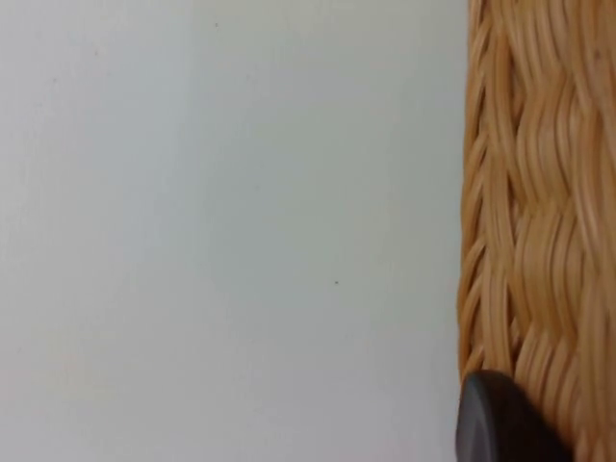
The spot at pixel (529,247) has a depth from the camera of 3.7 inches.
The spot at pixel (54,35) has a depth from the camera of 5.8 inches.
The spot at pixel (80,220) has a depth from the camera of 5.8 inches.
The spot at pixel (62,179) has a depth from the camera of 5.8 inches.
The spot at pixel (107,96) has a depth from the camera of 5.9 inches.
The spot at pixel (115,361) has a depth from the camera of 5.9 inches.
